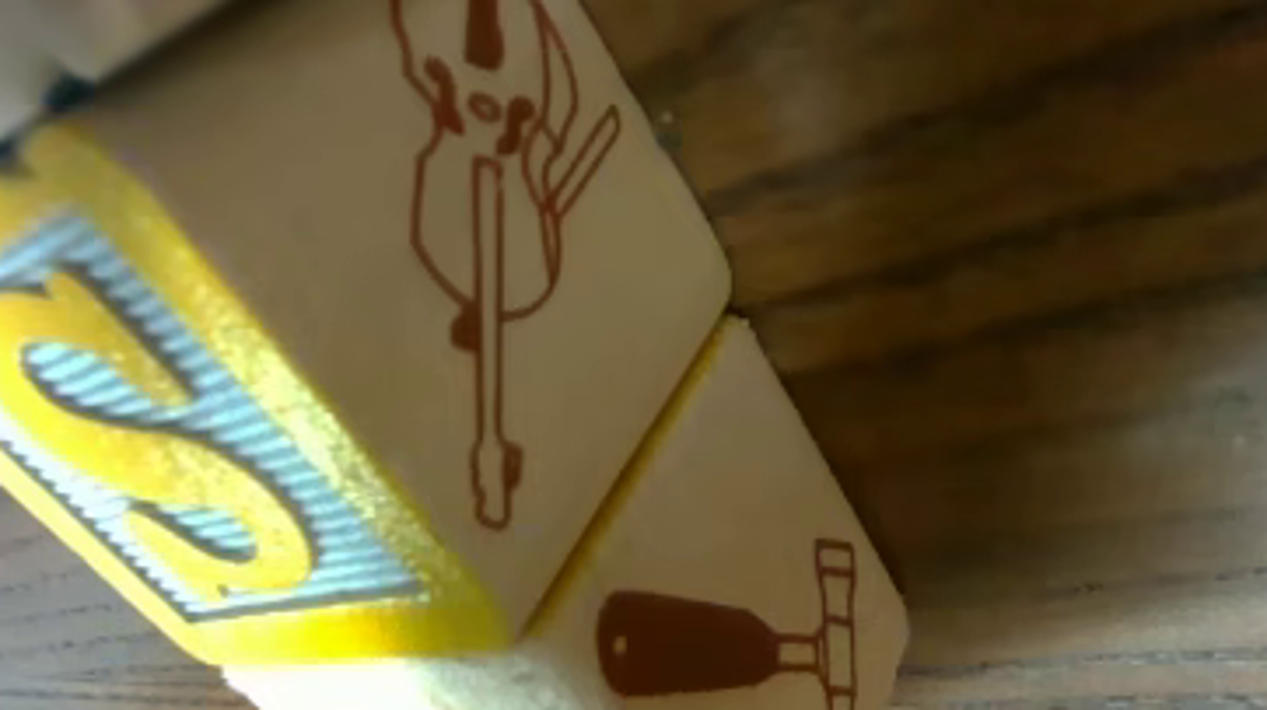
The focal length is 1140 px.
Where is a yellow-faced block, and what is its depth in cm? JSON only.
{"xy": [295, 323], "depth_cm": 4.8}
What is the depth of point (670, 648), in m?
0.067
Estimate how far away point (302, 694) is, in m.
0.067
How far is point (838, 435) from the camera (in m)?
0.082
